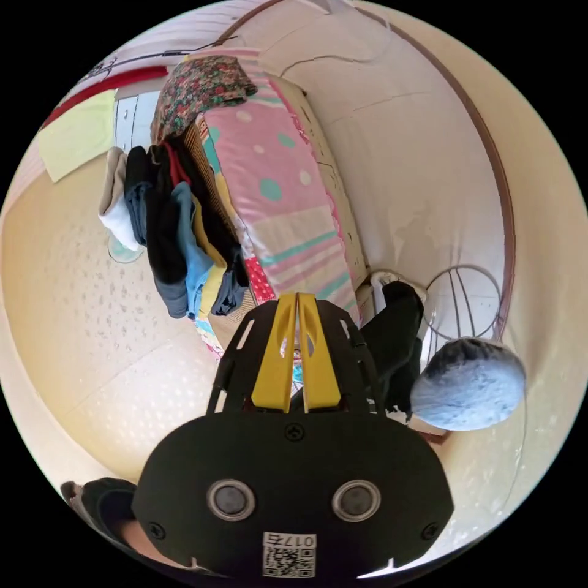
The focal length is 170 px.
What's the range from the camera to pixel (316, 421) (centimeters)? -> around 4.7 centimeters
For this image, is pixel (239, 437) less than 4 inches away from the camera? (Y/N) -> Y
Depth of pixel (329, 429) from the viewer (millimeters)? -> around 45 millimeters
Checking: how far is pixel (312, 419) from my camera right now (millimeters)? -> around 48 millimeters
